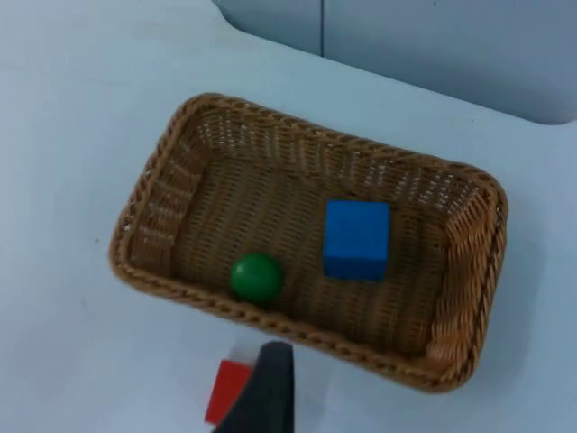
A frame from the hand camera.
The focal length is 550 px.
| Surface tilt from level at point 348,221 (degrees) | 1 degree |
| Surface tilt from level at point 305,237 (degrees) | 1 degree |
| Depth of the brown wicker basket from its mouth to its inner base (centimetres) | 5.5 cm |
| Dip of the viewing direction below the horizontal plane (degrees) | 66 degrees |
